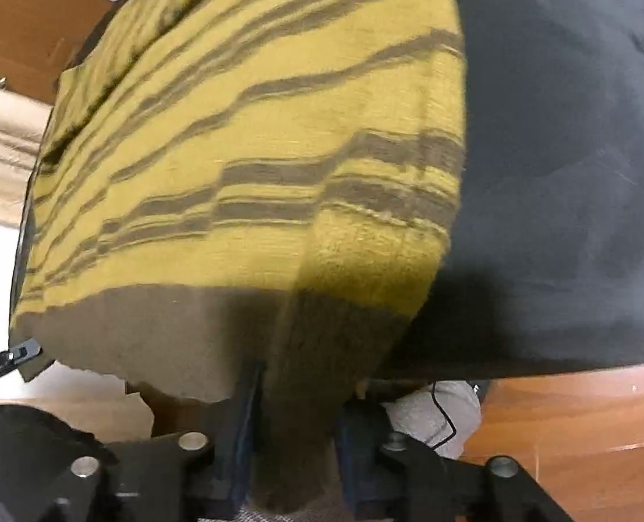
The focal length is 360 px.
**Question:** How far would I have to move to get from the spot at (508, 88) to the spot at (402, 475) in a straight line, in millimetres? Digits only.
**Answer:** 120

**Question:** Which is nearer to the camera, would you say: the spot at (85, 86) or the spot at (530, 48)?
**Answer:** spot at (530, 48)

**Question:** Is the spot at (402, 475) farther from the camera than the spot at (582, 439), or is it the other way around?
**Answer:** spot at (582, 439)

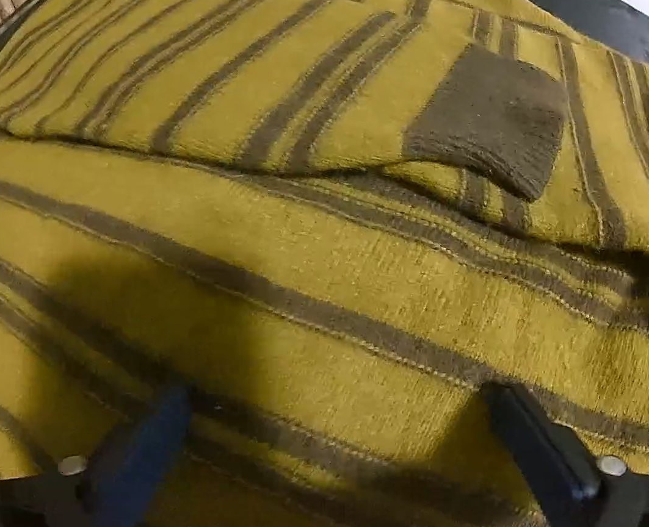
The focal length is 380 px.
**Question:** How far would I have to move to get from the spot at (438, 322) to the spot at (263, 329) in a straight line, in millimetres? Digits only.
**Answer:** 57

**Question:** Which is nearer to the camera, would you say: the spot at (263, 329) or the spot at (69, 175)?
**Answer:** spot at (263, 329)

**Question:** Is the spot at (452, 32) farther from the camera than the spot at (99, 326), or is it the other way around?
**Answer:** spot at (452, 32)

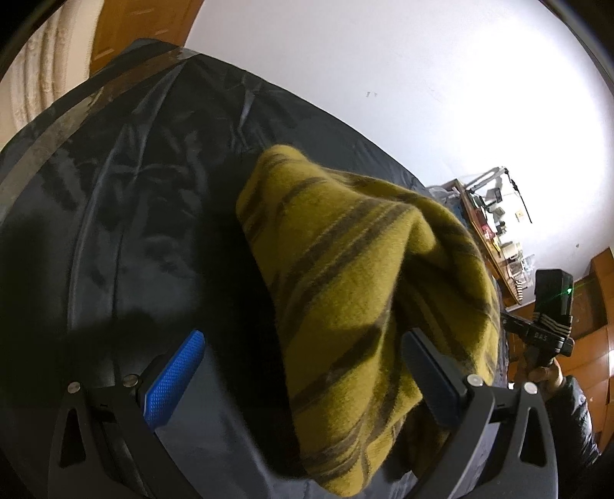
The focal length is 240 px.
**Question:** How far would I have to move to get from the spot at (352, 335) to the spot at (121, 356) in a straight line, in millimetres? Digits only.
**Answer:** 133

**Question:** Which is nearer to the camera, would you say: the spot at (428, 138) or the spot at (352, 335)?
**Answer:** spot at (352, 335)

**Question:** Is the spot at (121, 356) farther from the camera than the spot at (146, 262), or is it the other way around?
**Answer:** spot at (146, 262)

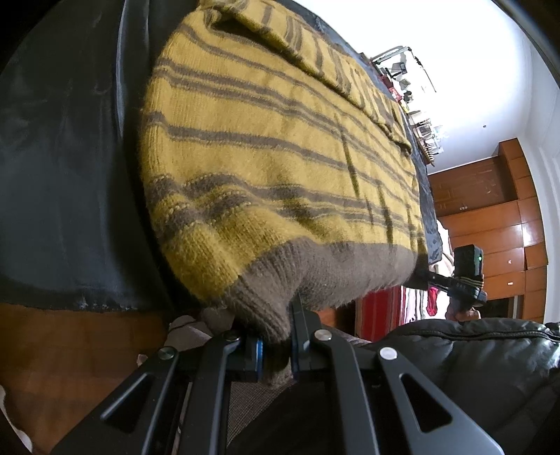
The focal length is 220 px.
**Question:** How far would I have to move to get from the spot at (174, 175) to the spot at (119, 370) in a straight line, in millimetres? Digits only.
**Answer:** 883

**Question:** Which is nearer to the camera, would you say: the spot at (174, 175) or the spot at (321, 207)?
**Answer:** spot at (174, 175)

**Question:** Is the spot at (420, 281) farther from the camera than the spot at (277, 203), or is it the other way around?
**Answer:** spot at (420, 281)

